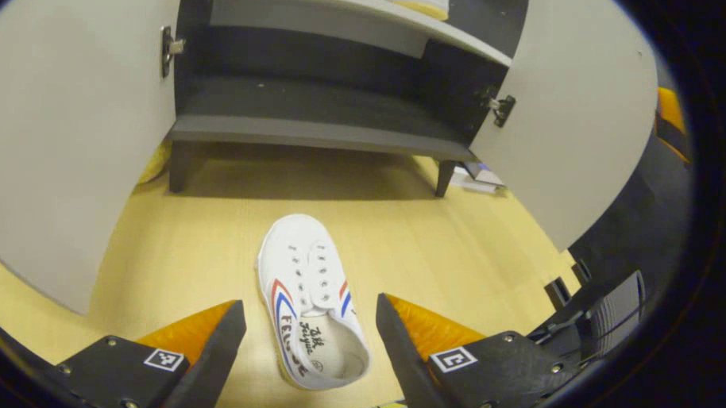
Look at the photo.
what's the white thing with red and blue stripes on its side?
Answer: it's a white lace-up style sneaker.
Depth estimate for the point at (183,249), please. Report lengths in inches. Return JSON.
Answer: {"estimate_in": 9.7}
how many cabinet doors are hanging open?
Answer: two
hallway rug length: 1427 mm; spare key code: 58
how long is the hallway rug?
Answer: 1427 mm
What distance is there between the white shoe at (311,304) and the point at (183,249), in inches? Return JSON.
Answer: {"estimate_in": 6.8}
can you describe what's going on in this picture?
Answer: a white sneaker sits on a light wood surface between two black and orange gripper fingers. behind it is a dark cabinet on short legs with its pale doors swung open. some other items are partly visible around the edges.
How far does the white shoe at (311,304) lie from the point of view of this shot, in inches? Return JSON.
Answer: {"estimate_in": 8.8}
